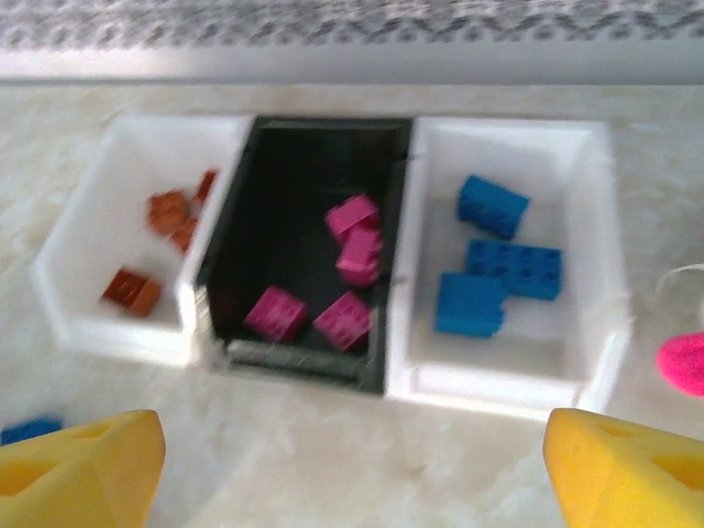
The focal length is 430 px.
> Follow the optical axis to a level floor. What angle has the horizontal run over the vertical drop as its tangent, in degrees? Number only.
29
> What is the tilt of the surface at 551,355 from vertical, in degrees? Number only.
85
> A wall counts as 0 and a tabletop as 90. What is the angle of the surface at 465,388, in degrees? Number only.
44
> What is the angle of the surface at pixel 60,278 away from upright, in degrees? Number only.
2
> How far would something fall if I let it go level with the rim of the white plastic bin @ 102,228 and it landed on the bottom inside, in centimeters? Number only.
7.6
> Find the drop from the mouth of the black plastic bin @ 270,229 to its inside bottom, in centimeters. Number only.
7.5
